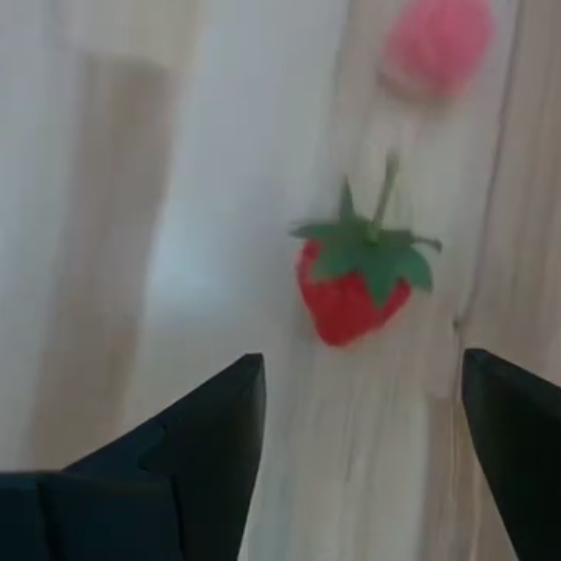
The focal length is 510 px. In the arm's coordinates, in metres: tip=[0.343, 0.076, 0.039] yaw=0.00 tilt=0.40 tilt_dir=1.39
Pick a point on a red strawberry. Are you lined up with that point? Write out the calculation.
Red strawberry: pixel (351, 289)
Going straight down, the gripper lands at: (338, 355)
Offset right in the picture ≈ 0.002 m
Offset up in the picture ≈ 0.020 m
Picture right, in the arm's axes = (cos(yaw), sin(yaw)) = (cos(0.00), sin(0.00)) = (1.000, 0.000)
Picture up, in the arm's axes = (-sin(yaw), cos(yaw)) = (0.000, 1.000)
Move = offset right × picture right + offset up × picture up = 0.002 × (1.000, 0.000) + 0.020 × (0.000, 1.000) = (0.002, 0.020) m
Goal = tip + move = (0.343, 0.076) + (0.002, 0.020) = (0.345, 0.096) m
Distance to move = √(0.002² + 0.020²) = 0.02010 m
Lined up (within 0.02 m)? 0.02010 ≥ 0.02, so no
